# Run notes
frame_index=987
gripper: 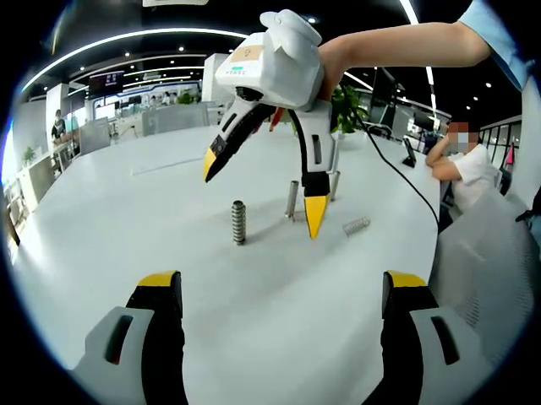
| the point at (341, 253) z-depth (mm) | 212 |
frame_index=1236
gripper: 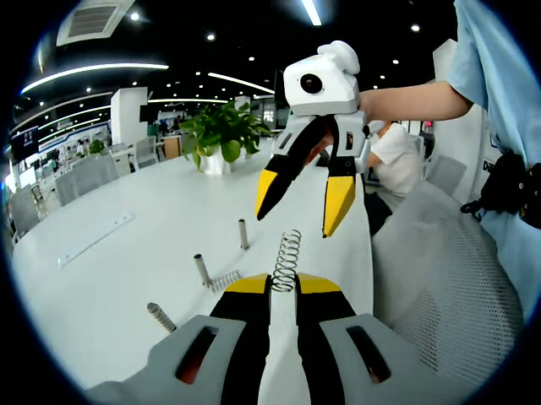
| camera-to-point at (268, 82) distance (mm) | 5250 |
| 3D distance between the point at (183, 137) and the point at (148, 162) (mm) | 1645 |
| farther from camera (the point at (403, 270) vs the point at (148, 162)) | point at (148, 162) |
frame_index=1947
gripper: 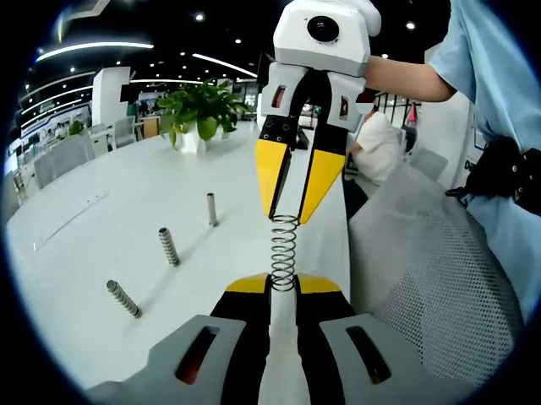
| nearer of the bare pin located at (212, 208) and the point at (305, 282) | point at (305, 282) |
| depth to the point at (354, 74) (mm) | 113 |
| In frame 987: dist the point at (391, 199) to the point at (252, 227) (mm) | 324 |
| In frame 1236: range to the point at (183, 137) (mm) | 3806 |
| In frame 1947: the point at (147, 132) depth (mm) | 3226 |
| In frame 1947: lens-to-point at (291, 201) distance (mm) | 388 |
